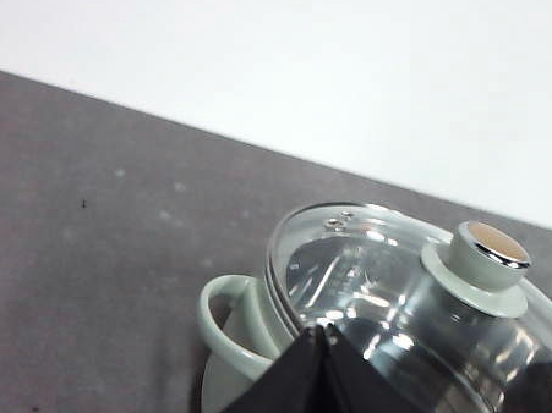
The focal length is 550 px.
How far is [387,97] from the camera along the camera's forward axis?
2.757 ft

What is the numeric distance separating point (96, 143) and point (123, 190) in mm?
98

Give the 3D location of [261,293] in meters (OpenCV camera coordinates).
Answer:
(-0.008, 0.048, 0.307)

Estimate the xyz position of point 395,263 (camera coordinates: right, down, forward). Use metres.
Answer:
(0.092, 0.044, 0.418)

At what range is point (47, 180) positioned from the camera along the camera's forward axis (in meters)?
0.560

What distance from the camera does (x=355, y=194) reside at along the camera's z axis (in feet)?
2.697

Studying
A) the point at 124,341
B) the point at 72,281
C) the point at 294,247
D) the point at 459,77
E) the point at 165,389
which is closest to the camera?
the point at 294,247

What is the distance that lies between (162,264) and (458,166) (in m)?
0.605

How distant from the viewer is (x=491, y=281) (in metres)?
0.302

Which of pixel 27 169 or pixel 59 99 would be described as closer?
pixel 27 169

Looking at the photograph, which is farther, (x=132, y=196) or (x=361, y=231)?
(x=132, y=196)

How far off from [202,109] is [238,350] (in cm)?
58.5

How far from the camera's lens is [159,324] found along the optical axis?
17.34 inches

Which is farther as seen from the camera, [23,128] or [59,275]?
[23,128]

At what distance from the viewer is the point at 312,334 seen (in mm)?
120

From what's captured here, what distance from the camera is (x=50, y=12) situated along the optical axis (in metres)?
0.712

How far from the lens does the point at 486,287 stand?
1.000 ft

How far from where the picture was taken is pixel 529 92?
0.873 metres

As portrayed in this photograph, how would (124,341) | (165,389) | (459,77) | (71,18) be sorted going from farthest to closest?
(459,77) → (71,18) → (124,341) → (165,389)

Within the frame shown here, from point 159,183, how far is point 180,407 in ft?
1.016

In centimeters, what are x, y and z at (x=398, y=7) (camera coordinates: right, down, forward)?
(16.9, -27.4, 76.9)

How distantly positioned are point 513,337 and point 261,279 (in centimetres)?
21.1

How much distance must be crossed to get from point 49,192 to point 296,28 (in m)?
0.398
